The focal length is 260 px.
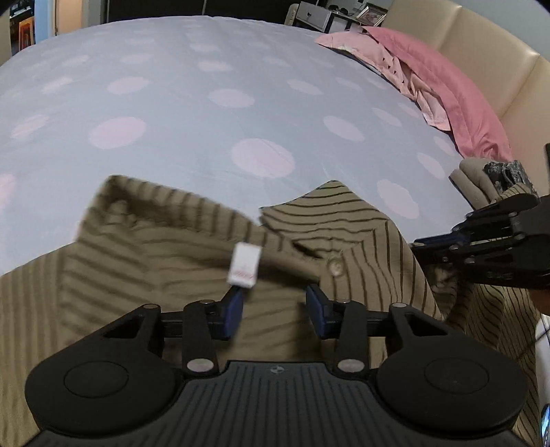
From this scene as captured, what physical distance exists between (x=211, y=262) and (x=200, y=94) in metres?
0.281

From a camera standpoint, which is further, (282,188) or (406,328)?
(282,188)

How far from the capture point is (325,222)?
0.639 feet

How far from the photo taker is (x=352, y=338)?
74 mm

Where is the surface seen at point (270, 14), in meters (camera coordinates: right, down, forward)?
(-0.032, -1.647, 1.470)

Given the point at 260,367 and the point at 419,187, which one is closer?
the point at 260,367

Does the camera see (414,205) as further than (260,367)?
Yes

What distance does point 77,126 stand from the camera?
0.780 feet

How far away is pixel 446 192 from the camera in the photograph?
35.1cm

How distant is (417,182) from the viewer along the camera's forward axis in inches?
13.34

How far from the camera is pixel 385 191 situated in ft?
0.982

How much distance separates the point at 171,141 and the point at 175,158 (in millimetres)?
30

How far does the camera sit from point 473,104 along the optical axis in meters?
0.487

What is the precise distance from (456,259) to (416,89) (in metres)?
0.713

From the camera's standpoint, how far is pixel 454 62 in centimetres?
76.7

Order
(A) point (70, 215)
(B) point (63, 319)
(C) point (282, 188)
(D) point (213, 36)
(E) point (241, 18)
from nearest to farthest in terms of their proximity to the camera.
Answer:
1. (B) point (63, 319)
2. (A) point (70, 215)
3. (C) point (282, 188)
4. (D) point (213, 36)
5. (E) point (241, 18)

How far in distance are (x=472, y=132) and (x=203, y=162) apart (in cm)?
66.1

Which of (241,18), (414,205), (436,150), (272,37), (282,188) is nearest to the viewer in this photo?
(282,188)

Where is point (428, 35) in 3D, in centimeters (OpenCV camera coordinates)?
(76.0, -96.2, 82.4)

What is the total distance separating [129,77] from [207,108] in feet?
0.617

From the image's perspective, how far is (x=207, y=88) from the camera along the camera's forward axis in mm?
347

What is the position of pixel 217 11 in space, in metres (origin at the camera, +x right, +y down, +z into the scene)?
(-0.415, -1.607, 1.361)

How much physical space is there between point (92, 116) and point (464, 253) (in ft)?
1.412
